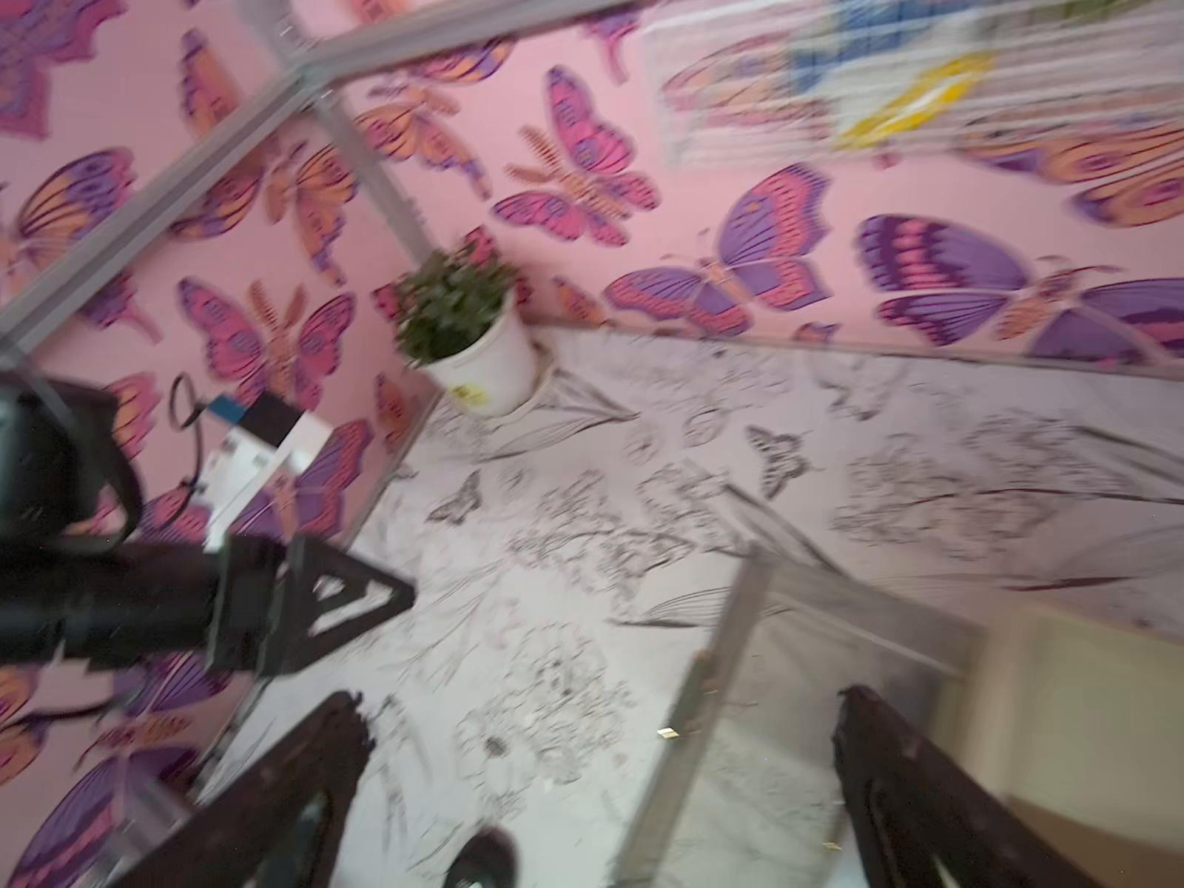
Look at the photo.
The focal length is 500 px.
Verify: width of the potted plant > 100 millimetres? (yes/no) Yes
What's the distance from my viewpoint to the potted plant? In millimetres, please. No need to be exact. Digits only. 615
